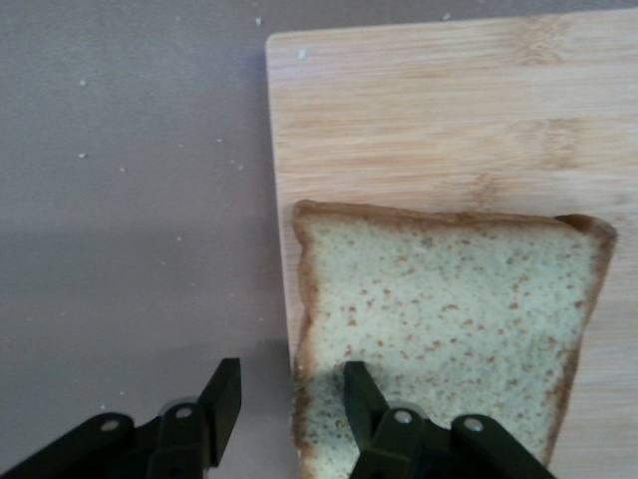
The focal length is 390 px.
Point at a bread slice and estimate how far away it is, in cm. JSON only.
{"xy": [464, 309], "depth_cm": 14.4}
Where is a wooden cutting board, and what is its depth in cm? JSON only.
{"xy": [508, 115], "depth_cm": 14.4}
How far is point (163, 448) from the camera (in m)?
0.098
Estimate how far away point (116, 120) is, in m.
0.160
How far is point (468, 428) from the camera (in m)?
0.105
